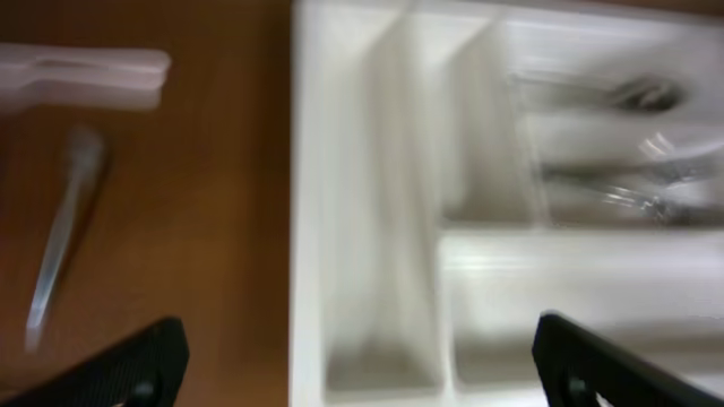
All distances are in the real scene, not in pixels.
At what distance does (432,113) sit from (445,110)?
0.013m

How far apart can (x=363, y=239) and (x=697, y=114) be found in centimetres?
36.7

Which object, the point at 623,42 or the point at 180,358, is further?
the point at 623,42

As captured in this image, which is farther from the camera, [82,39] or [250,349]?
[82,39]

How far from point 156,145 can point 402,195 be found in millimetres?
200

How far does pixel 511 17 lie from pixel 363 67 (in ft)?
0.462

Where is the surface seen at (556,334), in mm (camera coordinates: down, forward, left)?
(30, 85, -45)

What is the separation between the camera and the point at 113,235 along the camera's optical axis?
261 mm

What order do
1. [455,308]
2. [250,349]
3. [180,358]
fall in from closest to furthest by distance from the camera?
[180,358]
[250,349]
[455,308]

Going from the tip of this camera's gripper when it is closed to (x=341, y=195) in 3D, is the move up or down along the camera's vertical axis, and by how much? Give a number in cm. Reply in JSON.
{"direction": "up", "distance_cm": 4.1}

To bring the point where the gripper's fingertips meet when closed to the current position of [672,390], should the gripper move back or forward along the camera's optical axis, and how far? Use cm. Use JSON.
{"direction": "back", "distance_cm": 3.8}

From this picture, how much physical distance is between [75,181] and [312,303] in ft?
0.673

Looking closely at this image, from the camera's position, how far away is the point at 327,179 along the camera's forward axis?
11.80 inches

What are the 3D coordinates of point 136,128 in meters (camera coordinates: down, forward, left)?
(-0.061, 0.293, 0.183)

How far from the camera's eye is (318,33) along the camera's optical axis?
11.90 inches

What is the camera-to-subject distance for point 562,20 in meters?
0.341

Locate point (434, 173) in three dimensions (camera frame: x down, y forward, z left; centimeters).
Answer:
(-2.6, 31.7, -6.1)

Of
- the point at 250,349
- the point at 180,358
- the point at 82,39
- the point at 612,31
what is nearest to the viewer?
the point at 180,358

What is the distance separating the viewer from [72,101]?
0.958 feet

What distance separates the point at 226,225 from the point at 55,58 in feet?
0.682

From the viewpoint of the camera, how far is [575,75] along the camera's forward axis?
380mm

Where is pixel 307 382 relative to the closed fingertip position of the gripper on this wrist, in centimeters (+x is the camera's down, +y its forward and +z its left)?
(6.7, 11.0, 3.1)

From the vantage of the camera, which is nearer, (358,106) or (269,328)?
(269,328)

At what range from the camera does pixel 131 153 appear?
0.285 m

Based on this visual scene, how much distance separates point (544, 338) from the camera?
9.1 cm

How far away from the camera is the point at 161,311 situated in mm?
249

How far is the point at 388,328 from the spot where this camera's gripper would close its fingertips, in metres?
0.180
